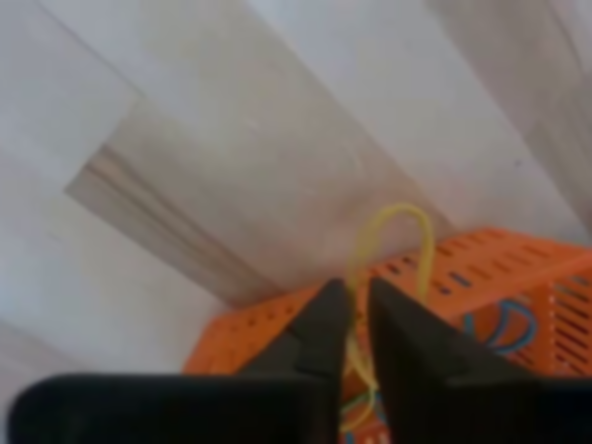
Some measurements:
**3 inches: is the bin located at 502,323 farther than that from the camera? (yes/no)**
yes

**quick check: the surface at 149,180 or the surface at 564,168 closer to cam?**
the surface at 149,180

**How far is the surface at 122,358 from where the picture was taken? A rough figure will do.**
6 inches

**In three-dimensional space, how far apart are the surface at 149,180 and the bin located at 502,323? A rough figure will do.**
6 inches

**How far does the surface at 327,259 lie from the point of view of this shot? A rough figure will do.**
6 inches

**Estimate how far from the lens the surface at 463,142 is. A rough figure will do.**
6 inches

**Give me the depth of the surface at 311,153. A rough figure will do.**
6 inches

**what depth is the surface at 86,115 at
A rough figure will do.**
5 inches

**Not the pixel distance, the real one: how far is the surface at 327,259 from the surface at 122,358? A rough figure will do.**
4 inches

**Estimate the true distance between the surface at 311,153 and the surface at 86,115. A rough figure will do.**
3 inches

